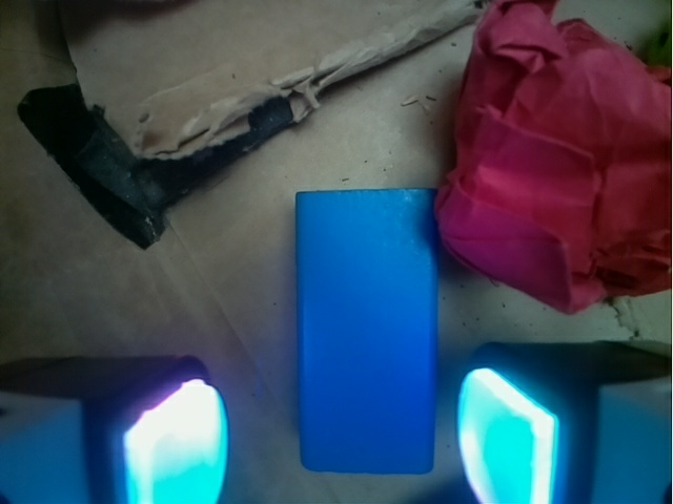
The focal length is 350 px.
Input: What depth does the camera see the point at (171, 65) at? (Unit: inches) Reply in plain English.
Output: 3.4 inches from the camera.
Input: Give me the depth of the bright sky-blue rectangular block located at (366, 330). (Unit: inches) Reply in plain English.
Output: Somewhere near 2.9 inches.
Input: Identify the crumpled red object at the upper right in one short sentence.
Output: It looks like a crumpled piece of red paper.
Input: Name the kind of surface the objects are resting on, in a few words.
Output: Brown cardboard
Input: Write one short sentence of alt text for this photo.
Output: A blue rectangular block lies between two glowing gripper fingers, near crumpled red paper and a black object.
